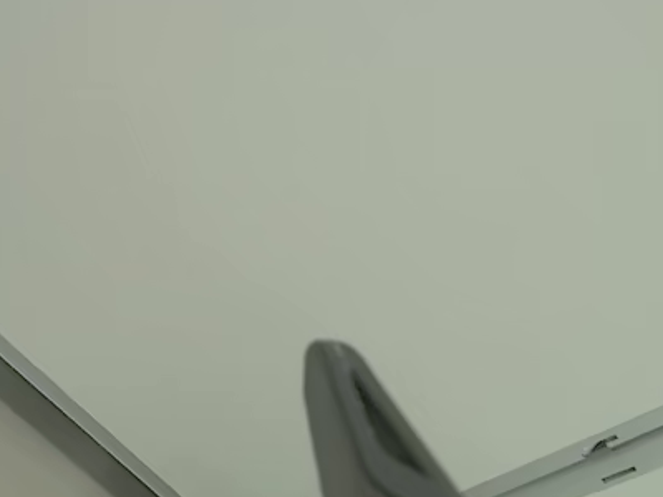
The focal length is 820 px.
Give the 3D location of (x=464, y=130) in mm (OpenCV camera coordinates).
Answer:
(104, -95, 710)

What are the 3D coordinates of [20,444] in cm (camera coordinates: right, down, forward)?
(-33.0, 21.2, 81.9)

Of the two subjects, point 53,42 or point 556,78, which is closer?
point 53,42

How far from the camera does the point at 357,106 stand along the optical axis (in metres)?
0.685

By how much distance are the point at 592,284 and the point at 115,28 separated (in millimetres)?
485

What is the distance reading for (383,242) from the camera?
0.758 meters

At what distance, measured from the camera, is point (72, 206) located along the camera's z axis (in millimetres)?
694

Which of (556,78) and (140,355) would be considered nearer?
(556,78)

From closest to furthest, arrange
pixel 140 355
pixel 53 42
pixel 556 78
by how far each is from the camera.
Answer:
pixel 53 42, pixel 556 78, pixel 140 355

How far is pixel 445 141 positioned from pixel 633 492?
0.500 m

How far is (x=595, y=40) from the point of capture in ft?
2.225

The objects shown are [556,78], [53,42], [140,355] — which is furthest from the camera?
[140,355]

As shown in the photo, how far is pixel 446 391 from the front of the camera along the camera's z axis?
2.819 feet

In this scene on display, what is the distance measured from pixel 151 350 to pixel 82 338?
0.233ft

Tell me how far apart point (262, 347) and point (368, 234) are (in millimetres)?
154

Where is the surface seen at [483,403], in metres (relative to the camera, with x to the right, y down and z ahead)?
(0.151, 0.158, 0.875)

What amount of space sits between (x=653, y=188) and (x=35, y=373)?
58.6 centimetres

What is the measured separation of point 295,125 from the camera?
0.685 meters

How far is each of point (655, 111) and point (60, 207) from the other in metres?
0.486

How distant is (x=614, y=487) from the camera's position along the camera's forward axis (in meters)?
0.961

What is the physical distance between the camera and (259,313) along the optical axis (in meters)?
0.780

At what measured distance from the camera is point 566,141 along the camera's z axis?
72.6 cm
